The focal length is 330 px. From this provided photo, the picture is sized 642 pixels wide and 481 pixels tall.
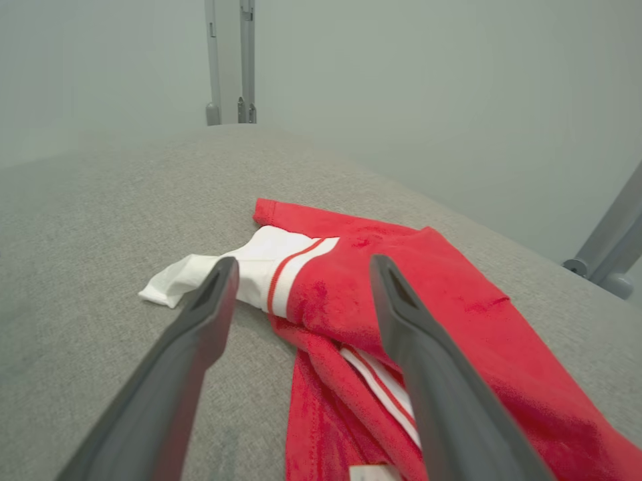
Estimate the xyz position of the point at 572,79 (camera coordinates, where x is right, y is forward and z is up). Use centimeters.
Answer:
(35.8, 48.9, 23.0)

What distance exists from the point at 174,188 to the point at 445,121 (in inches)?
20.46

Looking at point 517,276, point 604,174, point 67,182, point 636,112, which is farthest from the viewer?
point 604,174

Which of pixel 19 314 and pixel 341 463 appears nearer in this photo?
pixel 341 463

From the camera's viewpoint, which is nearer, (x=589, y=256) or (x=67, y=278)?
(x=67, y=278)

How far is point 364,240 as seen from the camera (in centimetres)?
26.9

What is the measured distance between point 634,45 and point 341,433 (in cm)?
58.5

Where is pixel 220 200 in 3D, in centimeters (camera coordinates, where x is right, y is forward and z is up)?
(-10.2, 32.7, 4.0)

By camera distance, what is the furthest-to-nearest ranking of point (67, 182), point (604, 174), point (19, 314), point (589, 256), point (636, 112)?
1. point (589, 256)
2. point (604, 174)
3. point (636, 112)
4. point (67, 182)
5. point (19, 314)

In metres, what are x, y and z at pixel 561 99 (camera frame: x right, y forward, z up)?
(0.354, 0.506, 0.209)

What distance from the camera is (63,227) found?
277 mm

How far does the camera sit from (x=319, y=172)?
1.348 feet

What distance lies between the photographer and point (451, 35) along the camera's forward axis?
1.899ft

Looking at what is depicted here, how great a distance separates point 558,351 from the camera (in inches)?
8.82

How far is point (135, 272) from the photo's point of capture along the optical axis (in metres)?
0.239

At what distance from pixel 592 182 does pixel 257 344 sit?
56.5 cm

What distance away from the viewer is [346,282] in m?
0.185

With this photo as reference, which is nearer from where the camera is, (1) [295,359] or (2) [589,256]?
(1) [295,359]

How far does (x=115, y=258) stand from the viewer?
25.0 cm

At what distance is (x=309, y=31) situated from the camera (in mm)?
792

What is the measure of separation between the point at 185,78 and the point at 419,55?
25.88 inches

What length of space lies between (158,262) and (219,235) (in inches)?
2.16

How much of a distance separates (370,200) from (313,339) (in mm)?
216
